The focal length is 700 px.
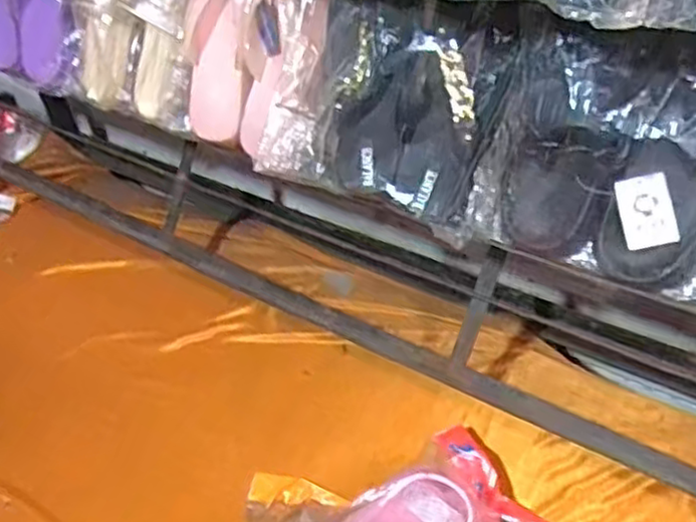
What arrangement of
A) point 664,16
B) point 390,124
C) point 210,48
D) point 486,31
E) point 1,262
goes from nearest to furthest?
point 664,16 → point 486,31 → point 390,124 → point 210,48 → point 1,262

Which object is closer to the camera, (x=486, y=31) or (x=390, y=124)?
(x=486, y=31)

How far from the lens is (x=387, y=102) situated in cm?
68.1

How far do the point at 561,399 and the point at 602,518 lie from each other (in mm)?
156

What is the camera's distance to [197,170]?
1.37 meters

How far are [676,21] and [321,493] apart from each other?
64.2 centimetres

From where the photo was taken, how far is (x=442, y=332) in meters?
1.03

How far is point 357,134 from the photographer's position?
705 mm

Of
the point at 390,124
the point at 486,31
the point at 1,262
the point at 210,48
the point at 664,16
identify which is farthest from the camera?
the point at 1,262

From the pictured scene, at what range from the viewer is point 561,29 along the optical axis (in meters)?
0.56

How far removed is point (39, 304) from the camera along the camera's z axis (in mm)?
1253

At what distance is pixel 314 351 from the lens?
102.6cm

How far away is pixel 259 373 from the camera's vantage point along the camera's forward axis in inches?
40.81

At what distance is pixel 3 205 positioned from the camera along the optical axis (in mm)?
1343

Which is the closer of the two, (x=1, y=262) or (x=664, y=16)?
(x=664, y=16)

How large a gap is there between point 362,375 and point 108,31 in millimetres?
559

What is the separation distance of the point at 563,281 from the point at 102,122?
1.07 metres

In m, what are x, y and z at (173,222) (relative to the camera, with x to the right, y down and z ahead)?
(-0.276, -0.061, 1.105)

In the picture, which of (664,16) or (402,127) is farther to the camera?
(402,127)

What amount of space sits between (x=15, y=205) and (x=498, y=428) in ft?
3.28

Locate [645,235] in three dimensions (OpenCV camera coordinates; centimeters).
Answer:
(25.0, -2.2, 59.1)

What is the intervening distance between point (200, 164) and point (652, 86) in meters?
1.00

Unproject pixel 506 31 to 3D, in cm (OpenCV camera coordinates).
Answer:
(14.3, -20.7, 62.5)
